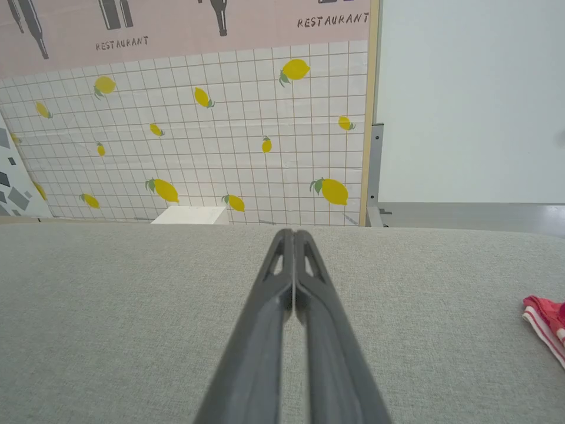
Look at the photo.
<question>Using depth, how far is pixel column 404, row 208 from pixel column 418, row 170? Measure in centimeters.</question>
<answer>15.4 centimetres</answer>
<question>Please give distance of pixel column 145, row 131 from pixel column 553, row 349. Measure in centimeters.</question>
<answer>105.1 centimetres</answer>
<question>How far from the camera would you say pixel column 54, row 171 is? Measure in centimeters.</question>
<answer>110.1 centimetres</answer>
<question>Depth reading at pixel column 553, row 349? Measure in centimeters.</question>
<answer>22.9 centimetres</answer>
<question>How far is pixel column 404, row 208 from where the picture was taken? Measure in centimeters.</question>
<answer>109.1 centimetres</answer>
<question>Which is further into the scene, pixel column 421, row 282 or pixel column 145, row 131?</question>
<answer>pixel column 145, row 131</answer>
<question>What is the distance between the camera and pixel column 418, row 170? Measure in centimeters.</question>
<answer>101.1 centimetres</answer>
